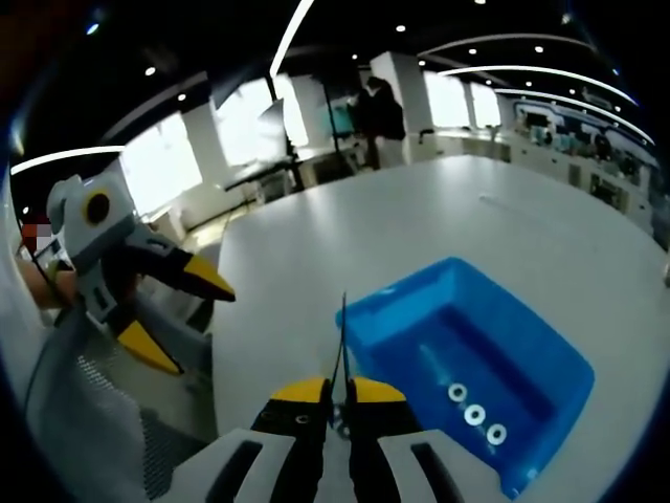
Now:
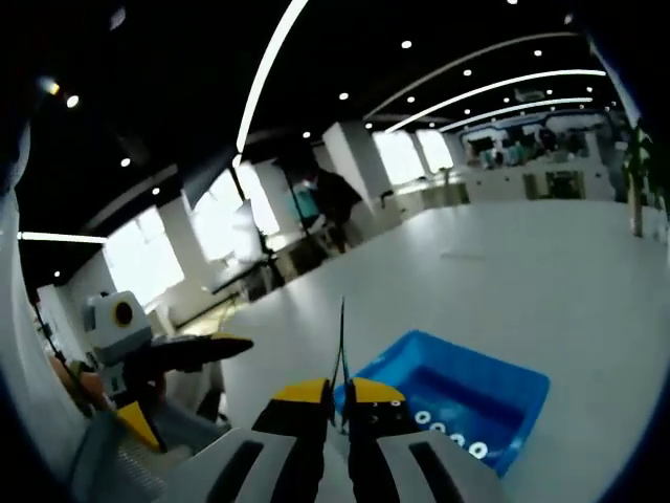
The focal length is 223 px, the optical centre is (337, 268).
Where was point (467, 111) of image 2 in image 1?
[528, 83]
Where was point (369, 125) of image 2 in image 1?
[422, 62]
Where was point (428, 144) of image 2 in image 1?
[480, 98]
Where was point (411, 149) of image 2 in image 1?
[462, 97]
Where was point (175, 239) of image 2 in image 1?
[197, 144]
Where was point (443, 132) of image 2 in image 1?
[498, 93]
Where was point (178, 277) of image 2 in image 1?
[195, 180]
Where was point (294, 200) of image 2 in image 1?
[329, 115]
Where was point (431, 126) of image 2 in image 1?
[488, 83]
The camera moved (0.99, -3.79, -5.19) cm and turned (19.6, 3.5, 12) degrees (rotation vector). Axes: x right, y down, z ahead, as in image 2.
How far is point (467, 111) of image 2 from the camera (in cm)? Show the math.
Match in image 1: (528, 83)
Lens distortion: too large to triangulate
Estimated depth ≈ 382.2 cm
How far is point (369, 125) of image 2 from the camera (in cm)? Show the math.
Match in image 1: (422, 62)
Lens distortion: too large to triangulate
Estimated depth ≈ 413.5 cm
